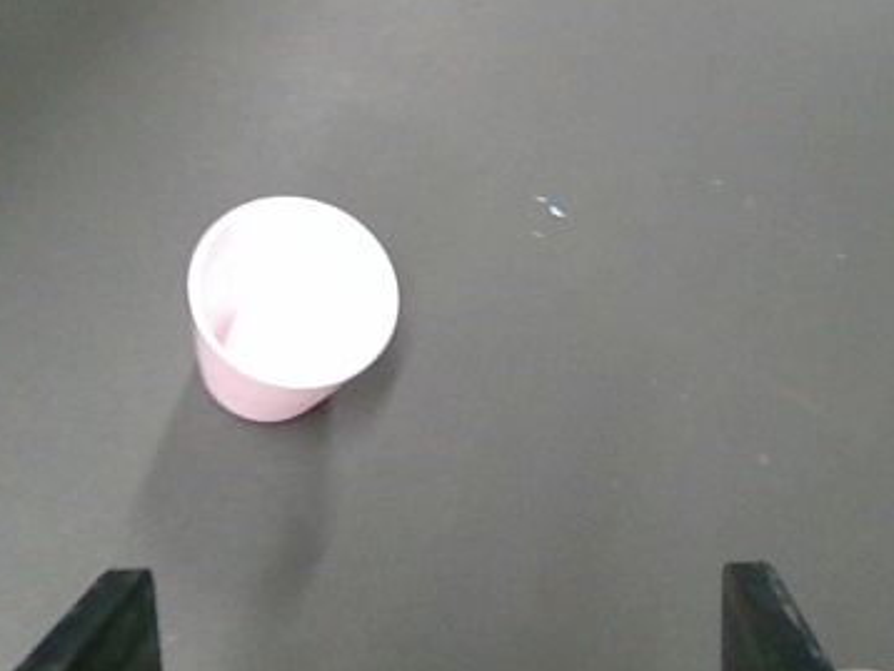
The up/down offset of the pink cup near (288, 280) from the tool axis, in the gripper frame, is 1.3 inches up.
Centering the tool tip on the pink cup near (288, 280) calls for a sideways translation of 3.2 inches to the left.
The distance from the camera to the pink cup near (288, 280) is 16.1 inches.
